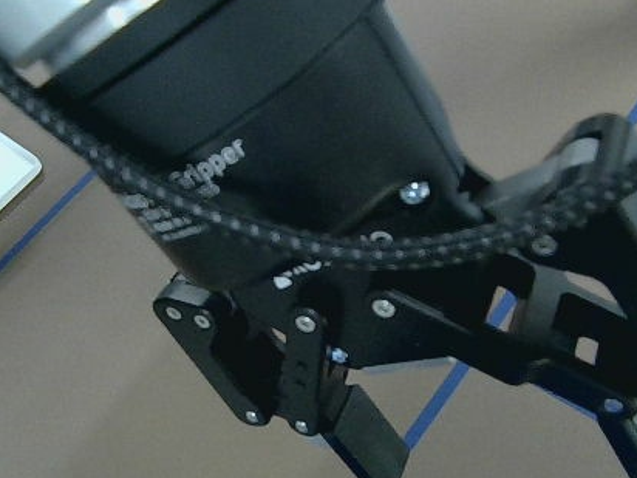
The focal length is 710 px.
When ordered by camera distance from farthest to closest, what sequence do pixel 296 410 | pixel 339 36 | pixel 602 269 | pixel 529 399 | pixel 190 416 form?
1. pixel 190 416
2. pixel 529 399
3. pixel 296 410
4. pixel 602 269
5. pixel 339 36

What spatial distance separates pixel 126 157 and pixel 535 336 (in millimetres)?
115

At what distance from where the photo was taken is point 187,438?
1.702ft

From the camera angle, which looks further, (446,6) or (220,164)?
(446,6)

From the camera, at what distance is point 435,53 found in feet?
2.21

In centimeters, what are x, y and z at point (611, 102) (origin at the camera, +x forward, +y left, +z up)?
(59.8, -24.2, 11.2)

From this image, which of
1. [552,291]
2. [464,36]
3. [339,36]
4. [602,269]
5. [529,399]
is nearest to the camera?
[339,36]

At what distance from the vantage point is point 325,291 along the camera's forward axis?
191 mm

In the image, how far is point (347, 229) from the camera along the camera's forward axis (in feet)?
0.55

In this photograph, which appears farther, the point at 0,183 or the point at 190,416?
the point at 0,183

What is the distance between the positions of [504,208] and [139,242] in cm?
50.6

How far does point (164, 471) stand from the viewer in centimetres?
50.9

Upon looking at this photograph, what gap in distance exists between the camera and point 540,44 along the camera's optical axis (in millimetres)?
651

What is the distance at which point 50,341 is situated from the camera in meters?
0.59

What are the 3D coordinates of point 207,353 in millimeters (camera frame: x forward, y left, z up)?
(226, 35, -37)

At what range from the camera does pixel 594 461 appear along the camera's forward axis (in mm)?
448

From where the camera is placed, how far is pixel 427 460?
18.56 inches

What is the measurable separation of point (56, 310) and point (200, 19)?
52.3cm

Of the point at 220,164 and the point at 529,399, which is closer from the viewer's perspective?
the point at 220,164

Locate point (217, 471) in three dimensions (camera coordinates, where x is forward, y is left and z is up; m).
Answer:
(0.500, 0.072, -0.165)

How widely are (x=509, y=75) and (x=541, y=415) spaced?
0.31 metres

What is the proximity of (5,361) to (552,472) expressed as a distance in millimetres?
438

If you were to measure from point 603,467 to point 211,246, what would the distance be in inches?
14.64
